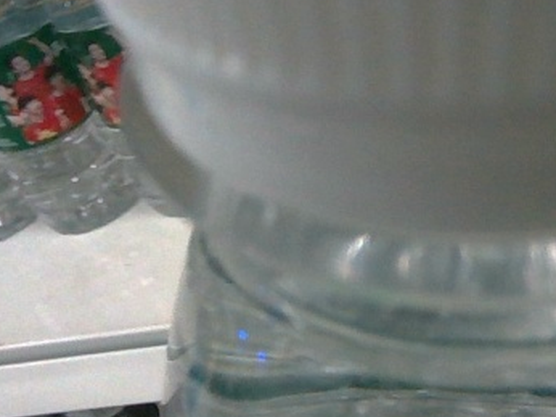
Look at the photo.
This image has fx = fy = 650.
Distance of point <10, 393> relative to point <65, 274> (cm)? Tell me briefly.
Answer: That's roughly 6.6 cm.
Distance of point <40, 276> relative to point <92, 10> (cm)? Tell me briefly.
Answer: That's roughly 15.3 cm.
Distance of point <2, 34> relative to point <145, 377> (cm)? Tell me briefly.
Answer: That's roughly 17.7 cm.
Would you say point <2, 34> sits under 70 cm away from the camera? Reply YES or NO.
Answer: YES.
